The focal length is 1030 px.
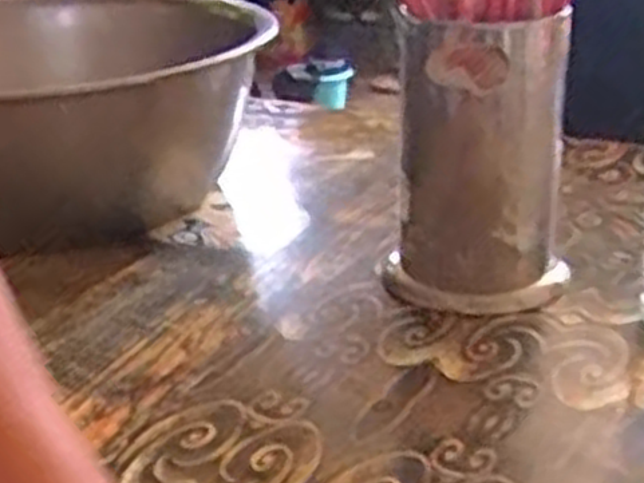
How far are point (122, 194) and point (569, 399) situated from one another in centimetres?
37.9

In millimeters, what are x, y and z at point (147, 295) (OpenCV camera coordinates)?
(-114, 35, 672)

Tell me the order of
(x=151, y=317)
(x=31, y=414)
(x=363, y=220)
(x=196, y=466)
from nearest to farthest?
(x=31, y=414) < (x=196, y=466) < (x=151, y=317) < (x=363, y=220)

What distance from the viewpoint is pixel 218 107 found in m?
0.811

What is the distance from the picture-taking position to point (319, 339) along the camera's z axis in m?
0.606

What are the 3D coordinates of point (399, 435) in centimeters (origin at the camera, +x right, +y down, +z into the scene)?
(3.9, 9.7, 50.8)

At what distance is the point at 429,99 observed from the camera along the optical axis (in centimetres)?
62.4

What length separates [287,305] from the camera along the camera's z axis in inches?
25.45

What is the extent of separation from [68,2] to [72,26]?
0.021 m

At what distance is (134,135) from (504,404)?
358mm

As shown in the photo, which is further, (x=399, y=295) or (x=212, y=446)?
(x=399, y=295)

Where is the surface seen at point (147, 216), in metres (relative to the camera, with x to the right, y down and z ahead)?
(-0.129, -0.019, 0.766)

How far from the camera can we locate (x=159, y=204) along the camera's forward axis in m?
0.772

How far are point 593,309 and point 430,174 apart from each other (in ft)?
0.431

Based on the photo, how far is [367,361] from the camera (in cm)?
58.0

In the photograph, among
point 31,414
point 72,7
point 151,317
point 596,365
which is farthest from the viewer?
point 72,7

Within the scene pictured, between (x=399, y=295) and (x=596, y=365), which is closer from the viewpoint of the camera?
(x=596, y=365)

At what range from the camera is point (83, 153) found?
762 millimetres

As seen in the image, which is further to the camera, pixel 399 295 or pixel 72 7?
pixel 72 7

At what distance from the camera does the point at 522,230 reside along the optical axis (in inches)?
26.76

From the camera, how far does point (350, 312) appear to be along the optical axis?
639 millimetres

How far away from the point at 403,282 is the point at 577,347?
0.127 metres

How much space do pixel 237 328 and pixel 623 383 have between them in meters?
0.226
